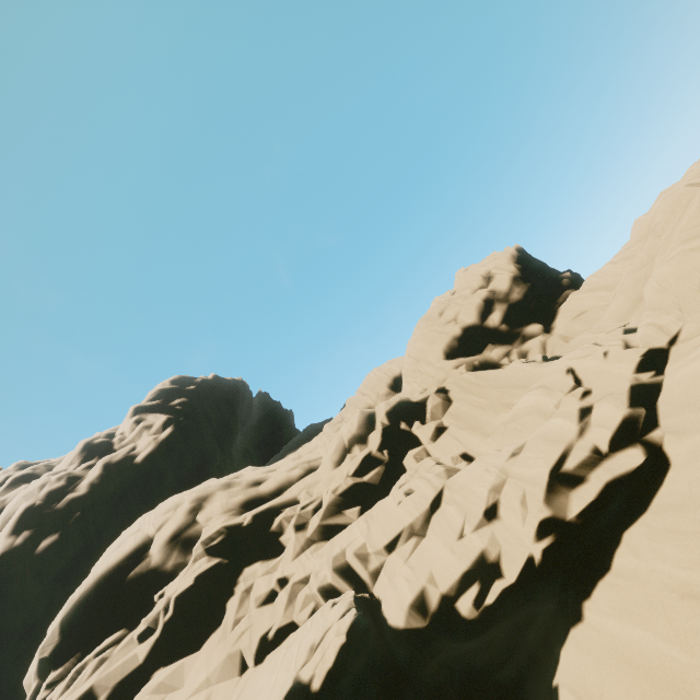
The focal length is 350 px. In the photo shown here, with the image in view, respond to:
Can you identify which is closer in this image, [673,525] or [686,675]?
[686,675]

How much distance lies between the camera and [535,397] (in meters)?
13.2

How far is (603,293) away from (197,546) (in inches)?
1084

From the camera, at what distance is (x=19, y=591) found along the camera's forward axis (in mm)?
31859

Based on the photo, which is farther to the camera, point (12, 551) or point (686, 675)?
point (12, 551)

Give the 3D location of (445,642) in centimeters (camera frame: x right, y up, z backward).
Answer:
(299, -914, -1094)

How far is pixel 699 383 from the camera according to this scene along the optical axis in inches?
336

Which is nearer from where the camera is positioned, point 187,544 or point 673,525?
point 673,525

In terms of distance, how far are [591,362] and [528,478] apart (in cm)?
494

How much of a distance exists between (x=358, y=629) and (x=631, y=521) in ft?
27.0

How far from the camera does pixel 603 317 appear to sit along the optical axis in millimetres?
18188

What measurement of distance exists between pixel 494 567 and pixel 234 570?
1455cm

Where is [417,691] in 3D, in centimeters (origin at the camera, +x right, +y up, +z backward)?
(221, -1122, -1148)

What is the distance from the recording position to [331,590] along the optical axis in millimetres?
14250

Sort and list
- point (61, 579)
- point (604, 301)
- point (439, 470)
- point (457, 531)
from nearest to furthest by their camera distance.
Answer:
point (457, 531) → point (439, 470) → point (604, 301) → point (61, 579)

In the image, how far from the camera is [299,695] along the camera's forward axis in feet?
28.7

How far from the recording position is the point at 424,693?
11.7 m

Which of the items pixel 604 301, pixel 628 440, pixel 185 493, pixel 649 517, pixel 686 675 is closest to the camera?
pixel 686 675

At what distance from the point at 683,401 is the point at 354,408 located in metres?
27.4

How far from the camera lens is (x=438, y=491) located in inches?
529

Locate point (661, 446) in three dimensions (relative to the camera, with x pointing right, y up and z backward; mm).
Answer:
(8071, -2511, -9078)

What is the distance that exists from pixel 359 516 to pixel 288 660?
294 inches

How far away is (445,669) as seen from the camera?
473 inches
